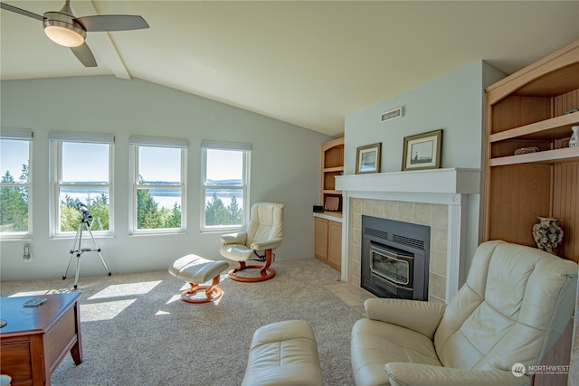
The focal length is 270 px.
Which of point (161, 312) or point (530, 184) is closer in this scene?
point (530, 184)

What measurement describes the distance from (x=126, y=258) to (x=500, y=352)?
4.34m

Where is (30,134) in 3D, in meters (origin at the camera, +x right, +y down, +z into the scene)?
(-3.42, -0.78, 3.59)

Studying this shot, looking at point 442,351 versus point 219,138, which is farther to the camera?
point 219,138

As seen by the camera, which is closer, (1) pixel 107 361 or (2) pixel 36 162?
(1) pixel 107 361

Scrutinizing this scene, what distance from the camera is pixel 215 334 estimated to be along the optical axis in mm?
2383

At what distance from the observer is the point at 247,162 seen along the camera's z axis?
4664mm

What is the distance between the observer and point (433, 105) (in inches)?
100

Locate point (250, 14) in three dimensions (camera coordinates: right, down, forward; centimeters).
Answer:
(-30, -137, 208)

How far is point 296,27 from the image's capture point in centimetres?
214

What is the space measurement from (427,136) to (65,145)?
4617 mm

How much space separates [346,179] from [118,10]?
9.71ft

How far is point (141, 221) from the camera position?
4137 millimetres

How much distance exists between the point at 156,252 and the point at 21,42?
288cm

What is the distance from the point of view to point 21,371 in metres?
1.54

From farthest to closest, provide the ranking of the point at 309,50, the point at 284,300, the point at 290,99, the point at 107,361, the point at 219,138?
1. the point at 219,138
2. the point at 290,99
3. the point at 284,300
4. the point at 309,50
5. the point at 107,361

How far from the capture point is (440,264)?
2.48 m

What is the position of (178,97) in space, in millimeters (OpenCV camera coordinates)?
(-1707, -1477, 4191)

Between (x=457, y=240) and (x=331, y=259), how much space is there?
7.79 ft

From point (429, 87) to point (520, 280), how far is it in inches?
75.0

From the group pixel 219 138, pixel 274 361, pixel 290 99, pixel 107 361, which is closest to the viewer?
pixel 274 361

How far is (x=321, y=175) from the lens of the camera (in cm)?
499

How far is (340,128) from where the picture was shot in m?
4.58
